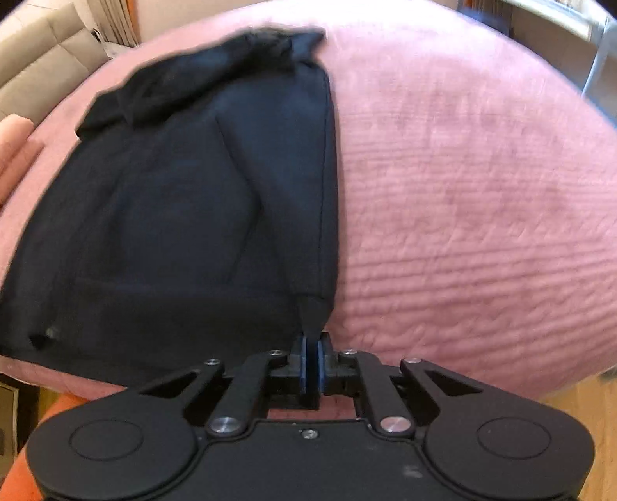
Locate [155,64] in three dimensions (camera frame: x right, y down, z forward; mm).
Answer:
(-290, -360, 411)

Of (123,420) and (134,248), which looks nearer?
(123,420)

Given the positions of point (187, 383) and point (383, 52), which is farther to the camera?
point (383, 52)

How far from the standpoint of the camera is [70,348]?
0.163 metres

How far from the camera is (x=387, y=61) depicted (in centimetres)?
39.3

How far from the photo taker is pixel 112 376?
0.503ft

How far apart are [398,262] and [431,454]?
154 mm

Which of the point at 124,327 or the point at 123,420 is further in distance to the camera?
the point at 124,327

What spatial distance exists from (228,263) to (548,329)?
220mm

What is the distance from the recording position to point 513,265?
173 mm

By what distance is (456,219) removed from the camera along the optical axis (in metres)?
0.202

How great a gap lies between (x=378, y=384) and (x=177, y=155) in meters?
0.251

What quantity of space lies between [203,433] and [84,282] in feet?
0.702

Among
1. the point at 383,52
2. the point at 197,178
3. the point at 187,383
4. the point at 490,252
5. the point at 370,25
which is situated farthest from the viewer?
the point at 370,25

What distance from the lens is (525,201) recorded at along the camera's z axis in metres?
0.204

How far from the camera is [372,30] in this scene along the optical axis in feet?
1.734

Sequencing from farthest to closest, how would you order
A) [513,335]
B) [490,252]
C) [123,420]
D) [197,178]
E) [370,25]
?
[370,25], [197,178], [490,252], [513,335], [123,420]

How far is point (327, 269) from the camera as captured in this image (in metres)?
0.160

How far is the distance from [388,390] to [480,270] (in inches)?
5.70

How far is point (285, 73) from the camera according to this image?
0.342 metres

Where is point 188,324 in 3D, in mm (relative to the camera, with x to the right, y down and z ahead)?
(-74, 45, 163)

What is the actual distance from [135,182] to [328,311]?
0.714ft

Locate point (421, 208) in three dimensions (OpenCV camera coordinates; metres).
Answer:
(0.087, -0.033, 0.212)
